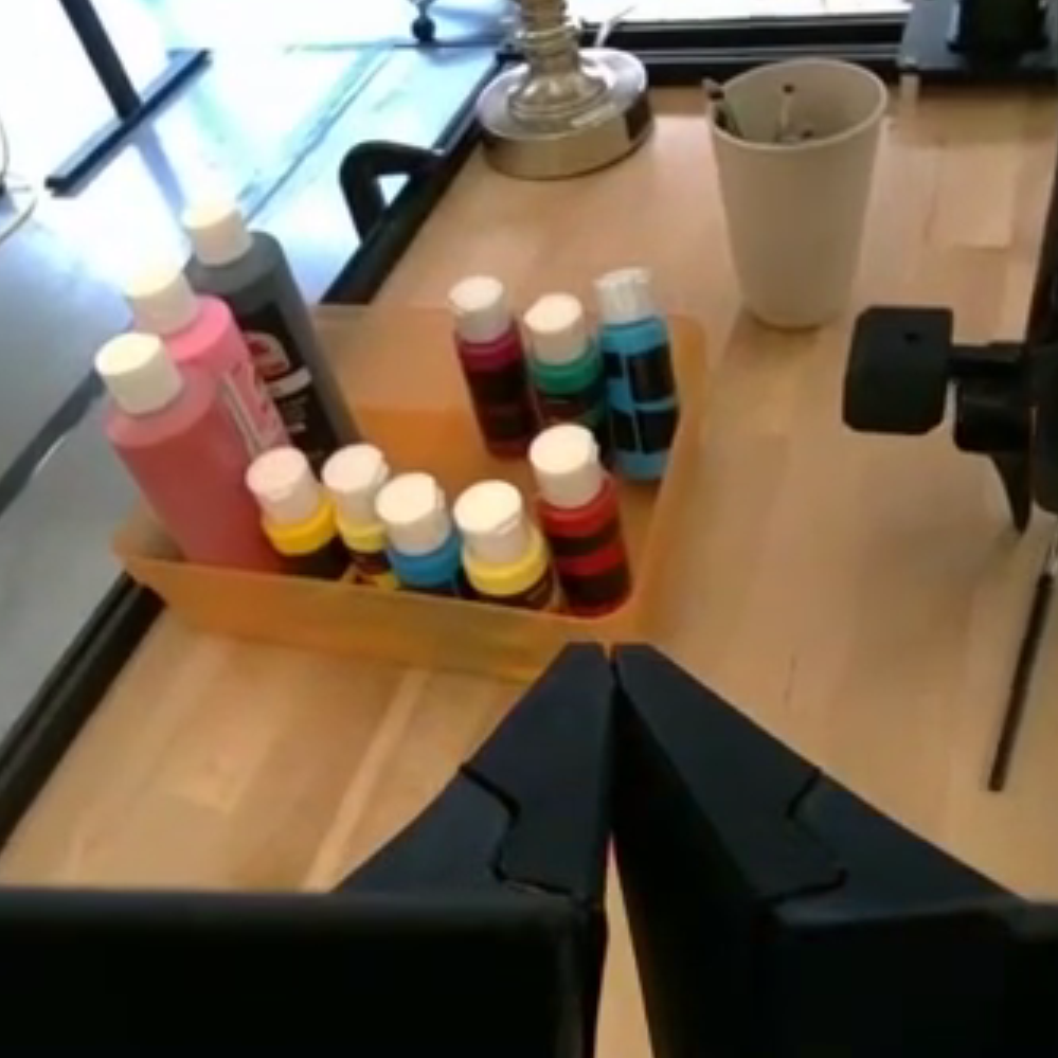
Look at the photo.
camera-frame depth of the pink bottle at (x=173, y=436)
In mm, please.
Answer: 415 mm
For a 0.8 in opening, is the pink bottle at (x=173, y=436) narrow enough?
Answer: No
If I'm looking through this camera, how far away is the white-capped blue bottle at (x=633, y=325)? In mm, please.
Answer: 483 mm
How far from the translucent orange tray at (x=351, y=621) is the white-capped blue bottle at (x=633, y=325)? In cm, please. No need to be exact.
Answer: 19 cm
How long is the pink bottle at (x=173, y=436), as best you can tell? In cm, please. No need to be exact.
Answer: 12 cm
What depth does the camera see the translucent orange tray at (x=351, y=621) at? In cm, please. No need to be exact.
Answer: 45 cm
